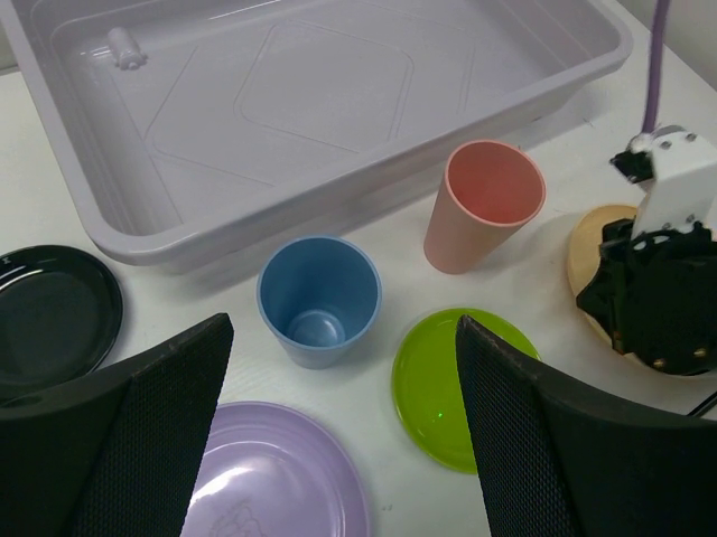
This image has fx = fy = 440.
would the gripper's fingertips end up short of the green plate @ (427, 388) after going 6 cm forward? yes
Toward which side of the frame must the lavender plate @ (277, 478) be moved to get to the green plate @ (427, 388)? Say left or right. right
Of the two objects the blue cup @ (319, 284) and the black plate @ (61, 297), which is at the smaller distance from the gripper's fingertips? the blue cup
